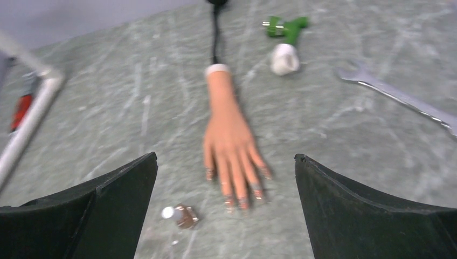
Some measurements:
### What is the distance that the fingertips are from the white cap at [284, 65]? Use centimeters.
30.5 centimeters

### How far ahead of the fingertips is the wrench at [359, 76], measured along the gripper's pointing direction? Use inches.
9.6 inches

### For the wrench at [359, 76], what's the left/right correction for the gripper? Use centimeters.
22.3 centimeters to the right

